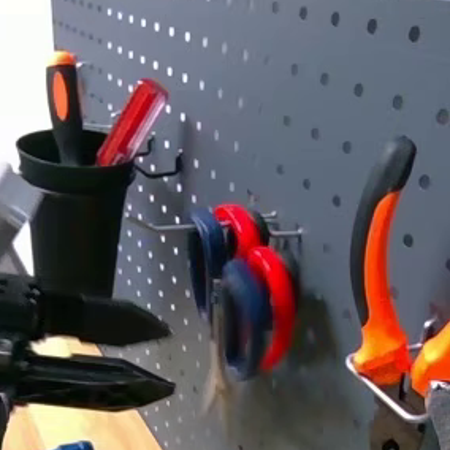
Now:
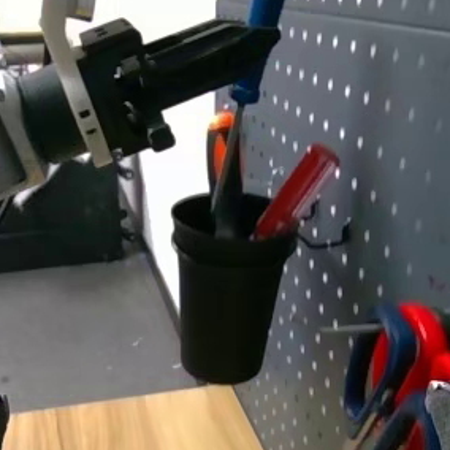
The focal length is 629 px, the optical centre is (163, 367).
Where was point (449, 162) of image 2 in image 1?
[255, 86]
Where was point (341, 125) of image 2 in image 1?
[168, 64]
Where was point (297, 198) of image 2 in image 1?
[132, 130]
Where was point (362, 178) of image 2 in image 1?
[189, 111]
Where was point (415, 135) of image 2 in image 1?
[228, 65]
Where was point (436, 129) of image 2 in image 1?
[243, 58]
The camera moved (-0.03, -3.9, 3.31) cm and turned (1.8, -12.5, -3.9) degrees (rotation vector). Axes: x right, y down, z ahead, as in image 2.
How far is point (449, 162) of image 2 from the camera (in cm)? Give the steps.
Match in image 1: (255, 86)
Lens distortion: small
Without the rotation = (255, 86) rotated by (-1.8, 12.5, 3.9) degrees = (420, 105)
Parallax in y = 105 - 162 = -57 px
Pixels from centre = 105 - 367 = -262 px
Depth = (focal length * move down - pixels from centre * move ahead) / parallax = (629 * (-3.9) - (-262) * 3.31) / (-57) = (-2453.1 - (-867.22)) / (-57) = -1585.88 / (-57) = 27.8 cm
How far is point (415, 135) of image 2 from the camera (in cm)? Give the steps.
Match in image 1: (228, 65)
Lens distortion: small
Without the rotation = (228, 65) rotated by (-1.8, 12.5, 3.9) degrees = (391, 84)
Parallax in y = 84 - 135 = -51 px
Pixels from centre = 84 - 367 = -283 px
Depth = (focal length * move down - pixels from centre * move ahead) / parallax = (629 * (-3.9) - (-283) * 3.31) / (-51) = (-2453.1 - (-936.73)) / (-51) = -1516.37 / (-51) = 29.7 cm
